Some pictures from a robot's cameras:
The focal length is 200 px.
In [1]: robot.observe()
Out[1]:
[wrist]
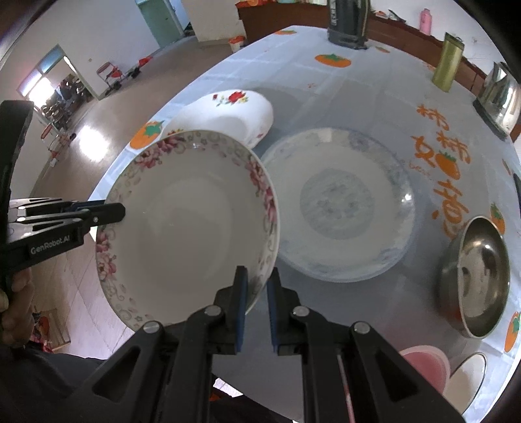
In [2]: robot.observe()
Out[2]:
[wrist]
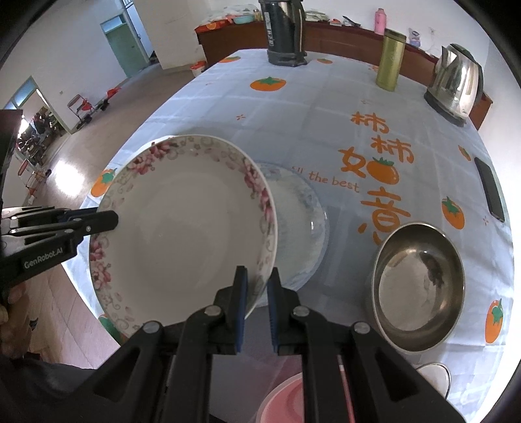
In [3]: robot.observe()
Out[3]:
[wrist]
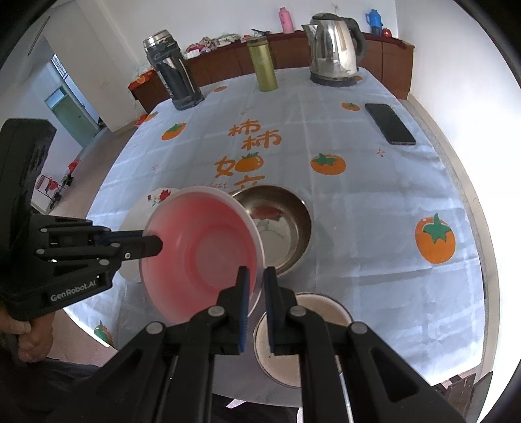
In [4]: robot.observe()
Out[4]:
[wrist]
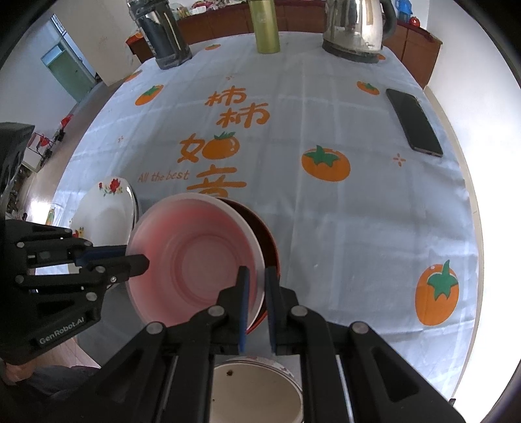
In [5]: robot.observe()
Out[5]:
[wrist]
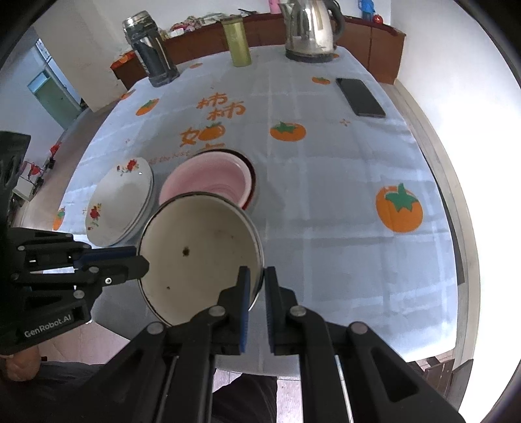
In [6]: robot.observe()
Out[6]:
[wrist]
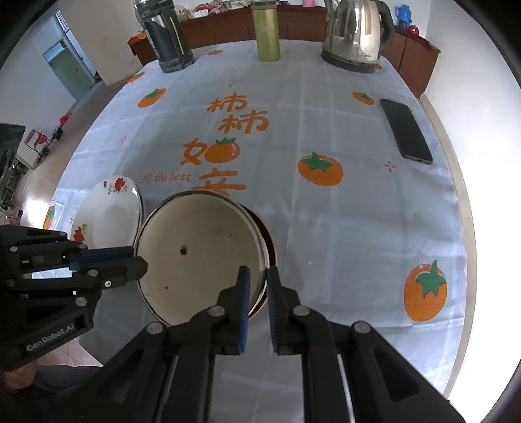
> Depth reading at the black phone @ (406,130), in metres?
0.262 metres
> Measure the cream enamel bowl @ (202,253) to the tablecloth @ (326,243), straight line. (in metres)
0.140 metres
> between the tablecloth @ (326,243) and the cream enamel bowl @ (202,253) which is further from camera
the tablecloth
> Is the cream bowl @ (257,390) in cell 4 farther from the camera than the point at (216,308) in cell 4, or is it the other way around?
the cream bowl @ (257,390) in cell 4
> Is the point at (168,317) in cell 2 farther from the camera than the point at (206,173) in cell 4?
no
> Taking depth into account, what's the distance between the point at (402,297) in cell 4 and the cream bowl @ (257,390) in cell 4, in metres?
0.193 metres
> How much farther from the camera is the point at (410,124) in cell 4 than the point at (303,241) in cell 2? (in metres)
0.033 metres
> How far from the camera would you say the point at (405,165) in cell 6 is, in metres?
0.244 metres
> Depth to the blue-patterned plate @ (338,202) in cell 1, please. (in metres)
0.192 metres
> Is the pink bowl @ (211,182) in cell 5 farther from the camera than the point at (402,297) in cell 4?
yes
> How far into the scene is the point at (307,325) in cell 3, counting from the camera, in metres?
0.068 metres
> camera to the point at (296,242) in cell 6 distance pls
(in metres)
0.229 metres
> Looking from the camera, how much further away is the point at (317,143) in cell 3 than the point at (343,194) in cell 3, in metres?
0.069 metres
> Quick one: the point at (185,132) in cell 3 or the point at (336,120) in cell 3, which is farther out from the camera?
the point at (185,132) in cell 3
